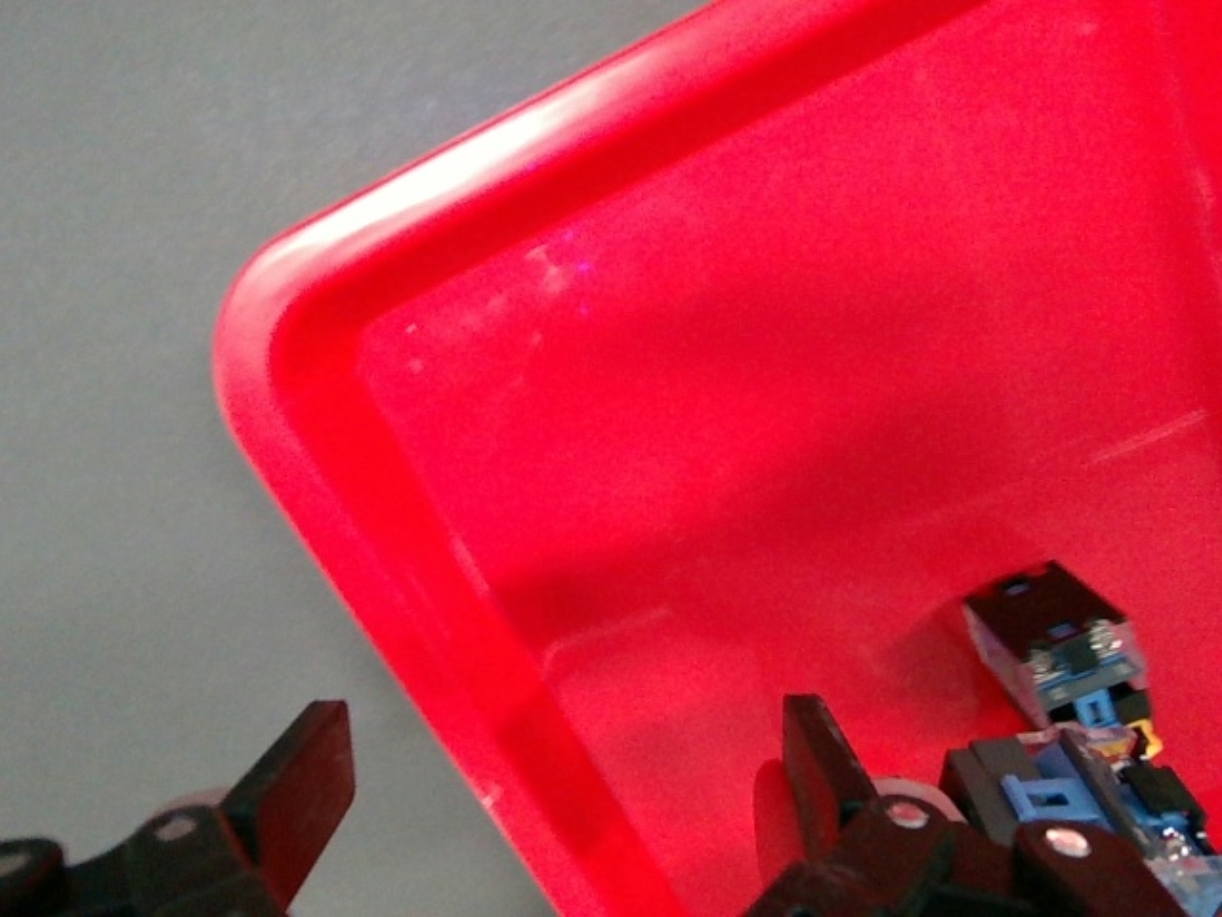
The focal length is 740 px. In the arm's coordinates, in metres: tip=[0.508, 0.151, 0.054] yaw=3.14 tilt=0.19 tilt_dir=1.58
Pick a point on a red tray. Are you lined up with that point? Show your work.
Red tray: pixel (804, 325)
Spot straight below the gripper: (581, 620)
Offset right in the picture ~ 0.063 m
Offset up in the picture ~ 0.086 m
Picture right, in the arm's axes = (cos(yaw), sin(yaw)) = (cos(3.14), sin(3.14)) = (-1.000, 0.002)
Picture up, in the arm's axes = (-sin(yaw), cos(yaw)) = (-0.002, -1.000)
Move = offset right * picture right + offset up * picture up = 0.063 * (-1.000, 0.002) + 0.086 * (-0.002, -1.000) = (-0.063, -0.086) m
New position = tip + move = (0.508, 0.151) + (-0.063, -0.086) = (0.445, 0.065) m
Length of the move = sqrt((-0.063)**2 + (-0.086)**2) = 0.107 m
Lined up (within 0.02 m)? 0.107 >= 0.02, so no
